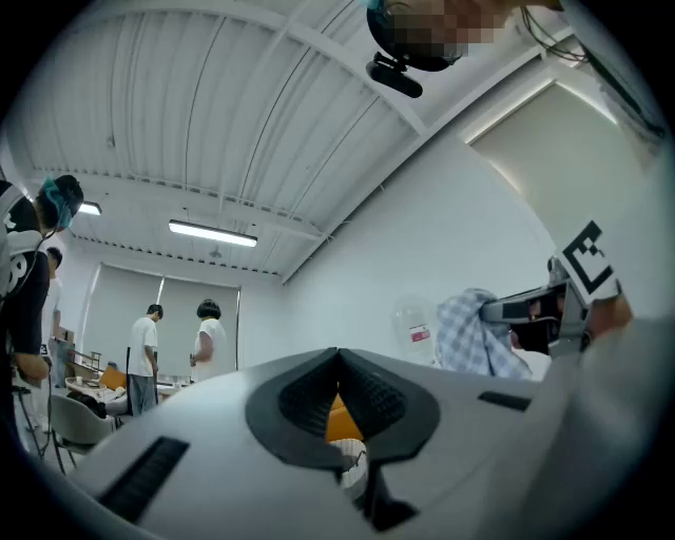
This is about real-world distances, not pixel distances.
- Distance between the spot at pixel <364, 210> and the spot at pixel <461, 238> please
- 1.32 m.
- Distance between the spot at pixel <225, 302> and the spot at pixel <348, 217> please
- 3.21 m.
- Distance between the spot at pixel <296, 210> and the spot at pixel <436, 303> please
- 2.10 m.
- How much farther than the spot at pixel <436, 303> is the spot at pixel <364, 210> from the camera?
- 0.94 m.
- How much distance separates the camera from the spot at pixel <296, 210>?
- 2.22 m.
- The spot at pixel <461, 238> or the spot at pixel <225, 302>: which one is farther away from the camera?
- The spot at pixel <225, 302>.
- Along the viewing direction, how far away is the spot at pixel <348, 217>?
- 2.35 m.
